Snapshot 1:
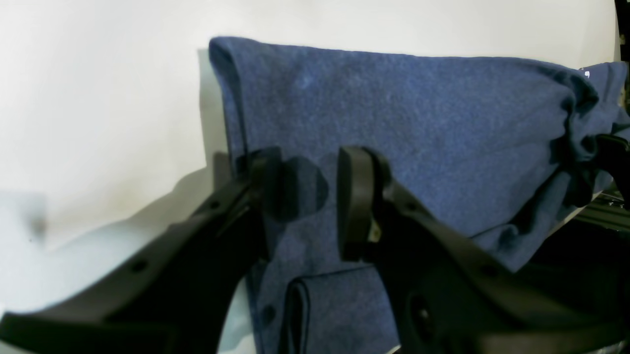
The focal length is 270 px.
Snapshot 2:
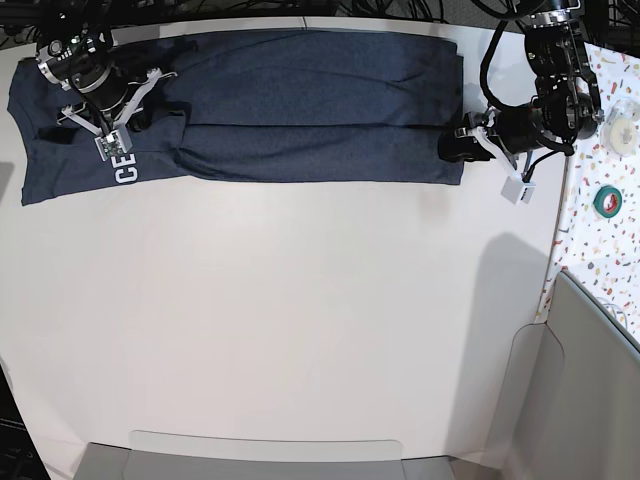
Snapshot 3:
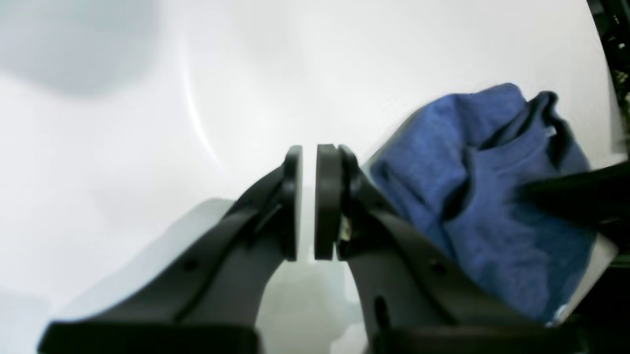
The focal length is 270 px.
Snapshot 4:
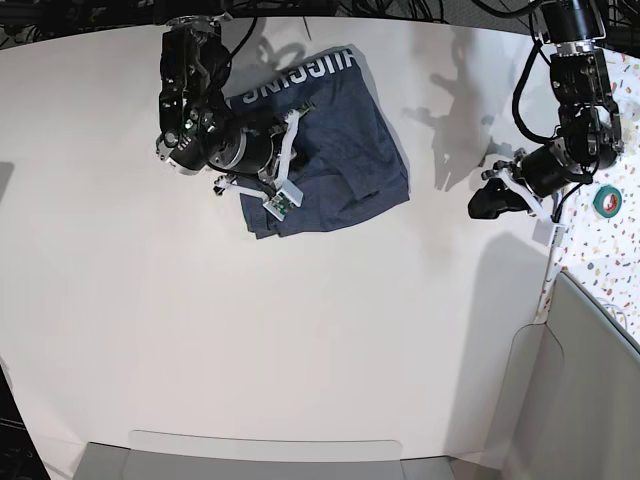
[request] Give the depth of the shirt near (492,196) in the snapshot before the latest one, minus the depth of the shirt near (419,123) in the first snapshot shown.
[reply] 4.7 inches
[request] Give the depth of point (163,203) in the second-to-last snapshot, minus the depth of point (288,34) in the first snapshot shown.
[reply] 0.9 inches
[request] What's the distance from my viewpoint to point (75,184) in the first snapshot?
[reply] roughly 4.0 inches
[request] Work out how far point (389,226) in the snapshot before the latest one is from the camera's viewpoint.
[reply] roughly 2.9 inches
